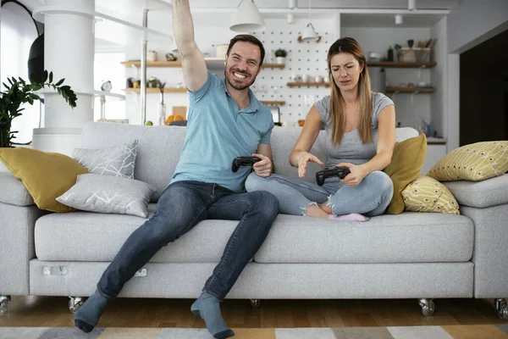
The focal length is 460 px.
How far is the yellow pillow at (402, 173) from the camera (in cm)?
201.6
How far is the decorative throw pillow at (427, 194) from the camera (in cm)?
194.1
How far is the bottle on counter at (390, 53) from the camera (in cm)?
674.6
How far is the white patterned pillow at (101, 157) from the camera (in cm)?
226.6
